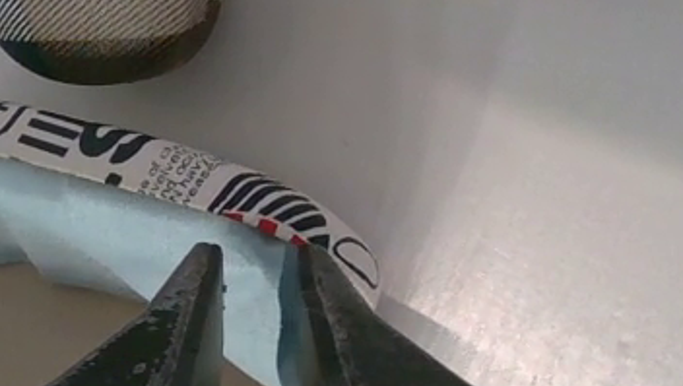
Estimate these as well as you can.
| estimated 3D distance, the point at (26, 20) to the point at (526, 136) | 10.9 cm |
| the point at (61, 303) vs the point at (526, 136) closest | the point at (526, 136) |
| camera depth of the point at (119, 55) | 17.5 cm |
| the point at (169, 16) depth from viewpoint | 16.9 cm |
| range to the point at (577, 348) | 18.0 cm |
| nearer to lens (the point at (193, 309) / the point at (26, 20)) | the point at (193, 309) |
